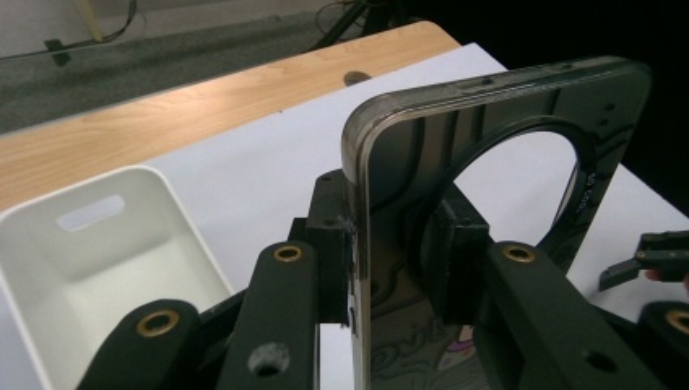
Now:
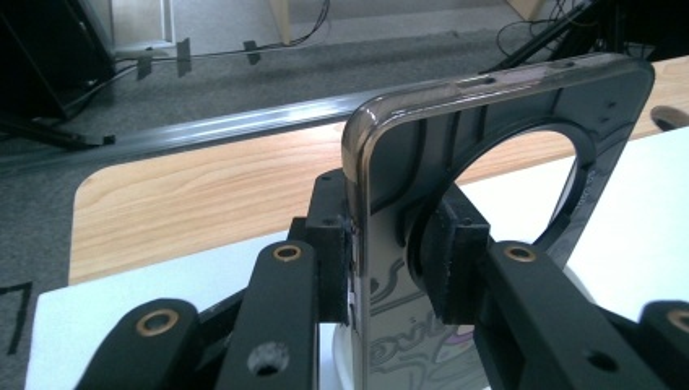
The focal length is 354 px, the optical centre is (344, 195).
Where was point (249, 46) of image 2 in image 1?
[52, 45]
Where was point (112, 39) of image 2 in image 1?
out of view
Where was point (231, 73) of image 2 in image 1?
[35, 78]
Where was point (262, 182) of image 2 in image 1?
[10, 171]
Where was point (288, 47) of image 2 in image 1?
[102, 44]
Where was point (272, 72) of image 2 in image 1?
[87, 72]
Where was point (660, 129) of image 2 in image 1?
[347, 87]
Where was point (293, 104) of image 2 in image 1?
[117, 104]
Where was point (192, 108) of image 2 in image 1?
out of view
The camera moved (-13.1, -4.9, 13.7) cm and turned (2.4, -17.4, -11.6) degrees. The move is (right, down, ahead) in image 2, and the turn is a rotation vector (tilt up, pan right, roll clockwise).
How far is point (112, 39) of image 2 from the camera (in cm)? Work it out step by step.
Match in image 1: out of view, so can't triangulate
Estimated depth ≈ 131.1 cm
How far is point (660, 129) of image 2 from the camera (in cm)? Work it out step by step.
Match in image 1: (347, 87)
Lens distortion: small
With the camera's turn undone = (347, 87) rotated by (-2.4, 17.4, 11.6) degrees = (479, 111)
Disparity in x = 479 - 660 = -181 px
Pixels from centre = 479 - 344 = 135 px
Depth = (focal length · move right - pixels from centre · move ahead) / disparity = (354 · (-13.1) - 135 · 13.7) / (-181) = (-4637.4 - 1849.5) / (-181) = -6486.9 / (-181) = 35.8 cm
